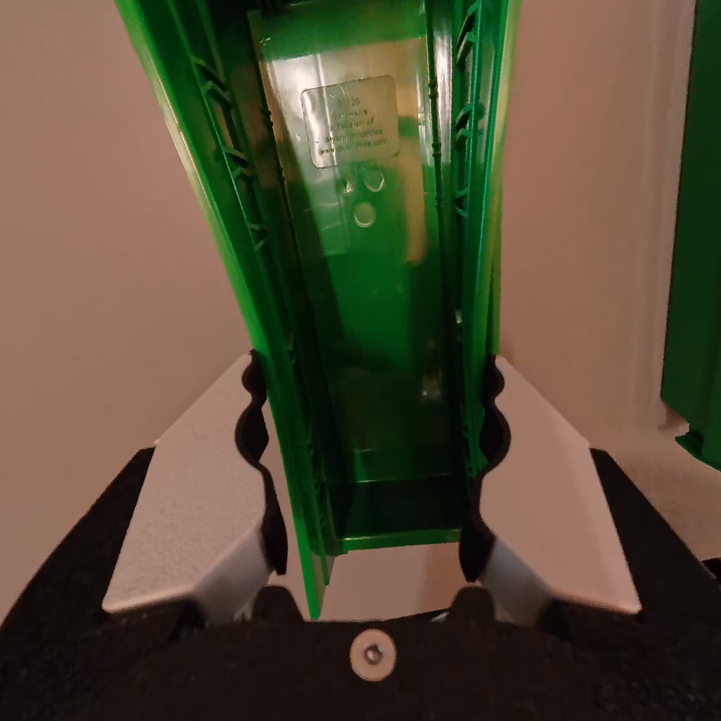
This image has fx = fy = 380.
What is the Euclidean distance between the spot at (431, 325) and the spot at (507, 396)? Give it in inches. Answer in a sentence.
The vector from the spot at (431, 325) to the spot at (507, 396) has a length of 3.7 in.
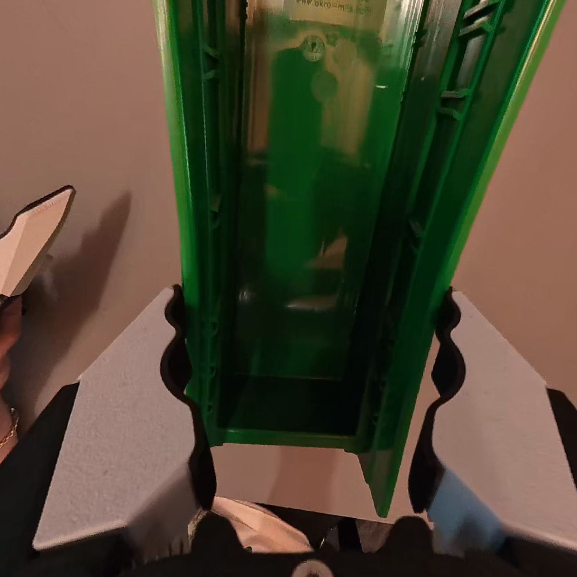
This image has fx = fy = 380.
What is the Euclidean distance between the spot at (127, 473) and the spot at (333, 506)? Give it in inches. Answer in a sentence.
The vector from the spot at (127, 473) to the spot at (333, 506) has a length of 16.8 in.
